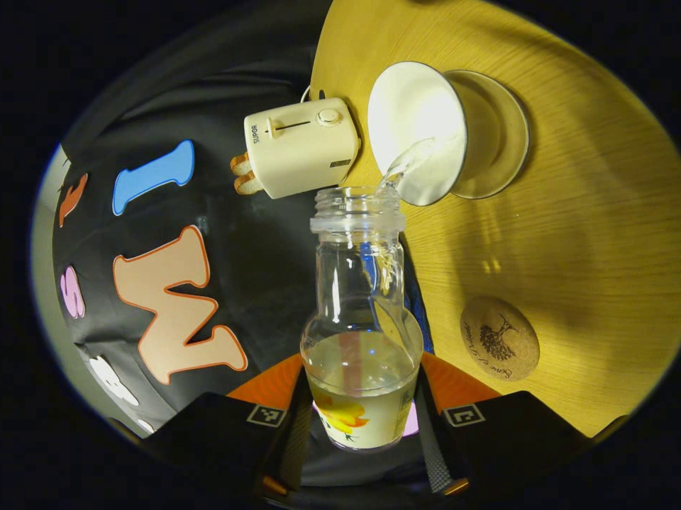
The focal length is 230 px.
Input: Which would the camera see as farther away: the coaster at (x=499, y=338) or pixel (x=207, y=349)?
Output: pixel (x=207, y=349)
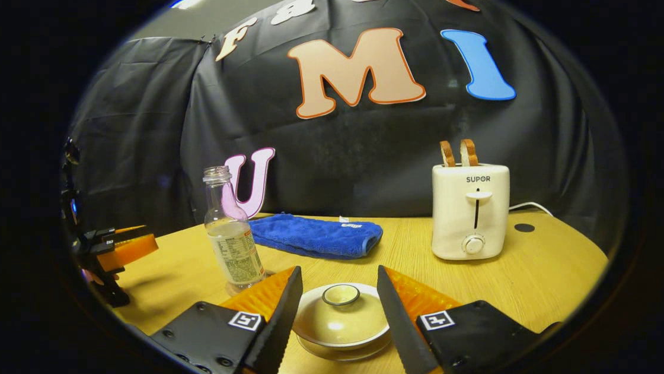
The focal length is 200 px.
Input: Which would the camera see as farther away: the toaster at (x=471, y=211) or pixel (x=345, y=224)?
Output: pixel (x=345, y=224)
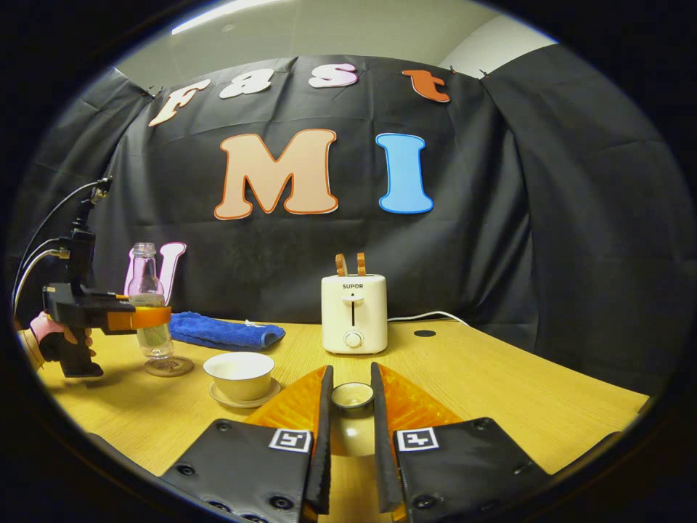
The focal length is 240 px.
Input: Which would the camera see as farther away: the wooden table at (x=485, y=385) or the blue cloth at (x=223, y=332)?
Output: the blue cloth
